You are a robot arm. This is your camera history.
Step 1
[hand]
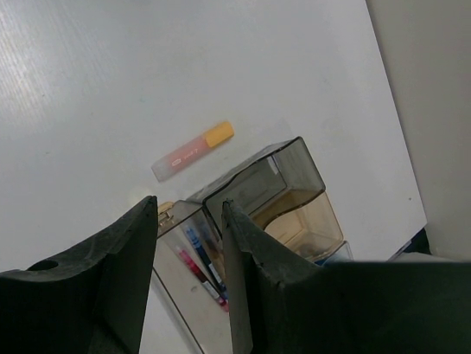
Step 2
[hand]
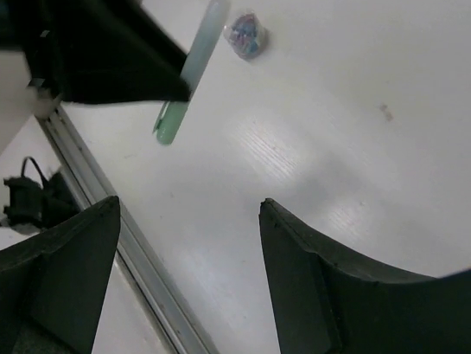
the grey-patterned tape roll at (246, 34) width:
5.6 centimeters.
